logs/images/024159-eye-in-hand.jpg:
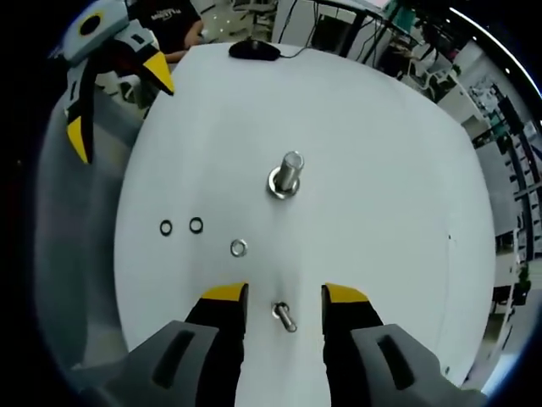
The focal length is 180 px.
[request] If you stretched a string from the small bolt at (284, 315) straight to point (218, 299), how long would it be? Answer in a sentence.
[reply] The Euclidean distance from the small bolt at (284, 315) to point (218, 299) measures 9.5 centimeters.
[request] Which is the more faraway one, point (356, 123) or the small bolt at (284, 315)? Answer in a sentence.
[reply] Out of point (356, 123) and the small bolt at (284, 315), the one further from the camera is point (356, 123).
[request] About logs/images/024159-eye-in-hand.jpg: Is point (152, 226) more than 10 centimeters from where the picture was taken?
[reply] yes
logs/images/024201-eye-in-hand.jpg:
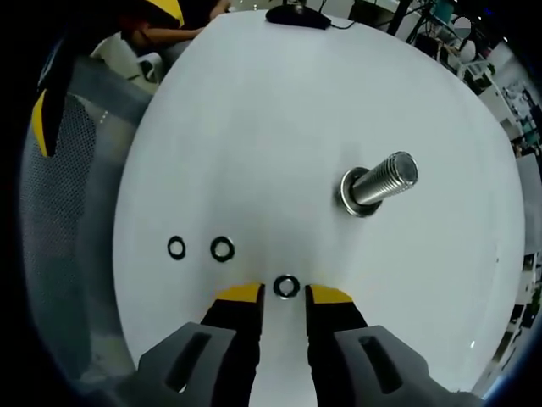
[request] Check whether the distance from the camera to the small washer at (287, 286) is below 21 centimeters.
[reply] yes
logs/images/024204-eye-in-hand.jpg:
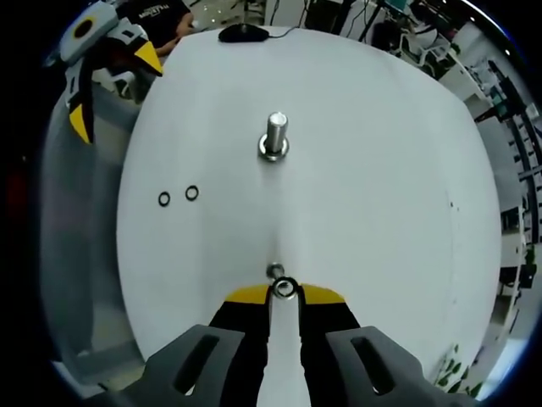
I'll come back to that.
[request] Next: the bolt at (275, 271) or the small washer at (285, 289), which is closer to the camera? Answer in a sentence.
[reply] Between the bolt at (275, 271) and the small washer at (285, 289), the one closer to the camera is the small washer.
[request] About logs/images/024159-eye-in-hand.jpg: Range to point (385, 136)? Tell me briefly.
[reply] The depth at point (385, 136) is 27.5 centimeters.
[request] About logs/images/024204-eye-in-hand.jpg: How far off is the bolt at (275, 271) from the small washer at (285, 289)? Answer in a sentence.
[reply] From the small washer at (285, 289) to the bolt at (275, 271) it is 6.6 centimeters.
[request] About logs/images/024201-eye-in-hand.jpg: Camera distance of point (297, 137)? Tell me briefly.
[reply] The camera sees point (297, 137) at a depth of 14.2 centimeters.
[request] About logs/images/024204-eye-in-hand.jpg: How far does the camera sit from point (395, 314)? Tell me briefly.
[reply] The distance between the lens and point (395, 314) is 19.3 centimeters.
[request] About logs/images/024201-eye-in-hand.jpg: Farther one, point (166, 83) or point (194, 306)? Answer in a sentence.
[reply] Of point (166, 83) and point (194, 306), the camera is farther from point (166, 83).
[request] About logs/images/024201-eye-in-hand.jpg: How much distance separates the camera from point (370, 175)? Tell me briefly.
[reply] In camera coordinates, point (370, 175) has a depth of 9.3 centimeters.
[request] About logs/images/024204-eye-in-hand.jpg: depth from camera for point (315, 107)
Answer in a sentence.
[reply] Relative to the camera, point (315, 107) sits at a depth of 23.6 centimeters.
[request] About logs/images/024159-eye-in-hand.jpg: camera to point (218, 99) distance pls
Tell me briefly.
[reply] Looking through the camera, point (218, 99) is about 24.1 centimeters away.
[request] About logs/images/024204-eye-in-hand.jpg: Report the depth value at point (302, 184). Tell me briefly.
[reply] The z-distance from the camera to point (302, 184) is 21.2 centimeters.
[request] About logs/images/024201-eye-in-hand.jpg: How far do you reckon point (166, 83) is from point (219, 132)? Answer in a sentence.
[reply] The segment joining point (166, 83) and point (219, 132) has a length of 13.3 centimeters.
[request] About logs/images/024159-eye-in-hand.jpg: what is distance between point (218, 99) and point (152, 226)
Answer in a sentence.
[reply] Point (152, 226) lies at a distance from point (218, 99) of about 21.4 centimeters.
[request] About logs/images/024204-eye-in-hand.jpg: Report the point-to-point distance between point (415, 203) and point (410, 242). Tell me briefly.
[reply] distance from point (415, 203) to point (410, 242) is roughly 6.5 centimeters
